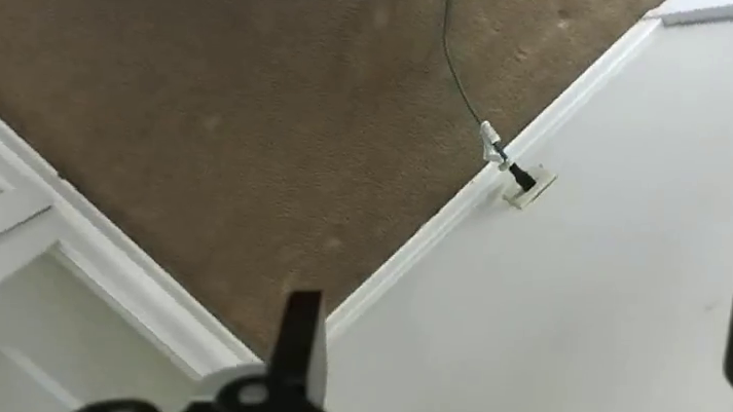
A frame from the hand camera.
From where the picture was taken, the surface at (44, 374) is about 3.7 feet away.
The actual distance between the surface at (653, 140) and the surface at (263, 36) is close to 2.7 feet.
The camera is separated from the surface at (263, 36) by 5.3 feet.
